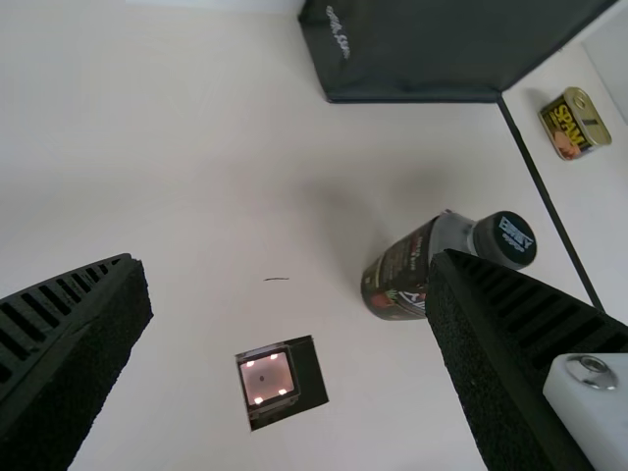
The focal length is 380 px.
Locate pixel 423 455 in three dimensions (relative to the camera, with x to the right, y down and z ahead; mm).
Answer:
(99, 205, 344)

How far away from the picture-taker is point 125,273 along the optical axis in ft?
0.340

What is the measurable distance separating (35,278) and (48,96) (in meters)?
0.164

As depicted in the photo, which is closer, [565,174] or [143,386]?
[143,386]

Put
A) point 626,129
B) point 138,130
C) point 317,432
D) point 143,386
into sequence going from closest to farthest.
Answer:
1. point 143,386
2. point 317,432
3. point 138,130
4. point 626,129

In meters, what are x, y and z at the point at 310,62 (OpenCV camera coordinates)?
(-0.004, -0.202, 0.460)

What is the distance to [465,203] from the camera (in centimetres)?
47.0

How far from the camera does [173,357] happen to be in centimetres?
30.0

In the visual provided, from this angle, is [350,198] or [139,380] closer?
[139,380]

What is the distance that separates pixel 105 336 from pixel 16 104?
336mm

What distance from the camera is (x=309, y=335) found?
34.5 cm

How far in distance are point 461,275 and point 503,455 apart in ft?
0.140

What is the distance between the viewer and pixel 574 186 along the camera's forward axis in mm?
561

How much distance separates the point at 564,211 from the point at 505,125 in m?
0.148

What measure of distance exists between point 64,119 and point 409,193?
13.88 inches

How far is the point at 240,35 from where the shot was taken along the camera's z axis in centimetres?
43.5

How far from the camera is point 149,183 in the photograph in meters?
0.341

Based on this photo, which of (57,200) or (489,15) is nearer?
(57,200)

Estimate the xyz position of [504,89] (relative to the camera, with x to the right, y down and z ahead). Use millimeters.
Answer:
(279, -205, 556)

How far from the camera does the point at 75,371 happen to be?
0.255 ft

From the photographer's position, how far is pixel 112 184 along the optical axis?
12.94 inches

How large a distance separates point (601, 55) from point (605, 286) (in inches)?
17.91

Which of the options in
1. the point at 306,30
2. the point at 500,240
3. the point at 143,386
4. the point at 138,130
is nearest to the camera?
the point at 500,240
